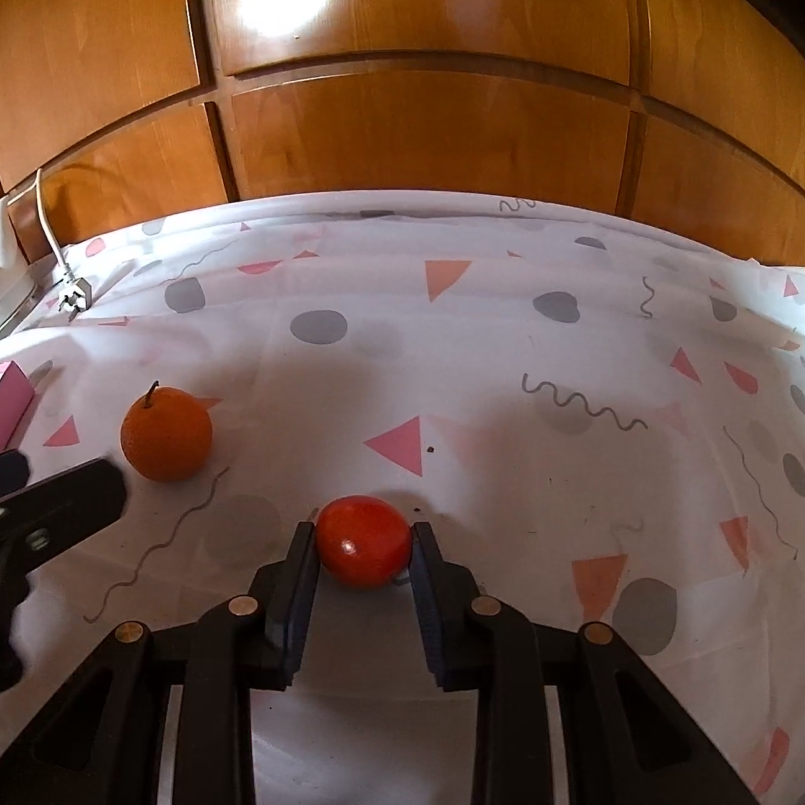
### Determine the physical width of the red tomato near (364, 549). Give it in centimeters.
2.8

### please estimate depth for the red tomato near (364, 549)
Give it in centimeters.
10.6

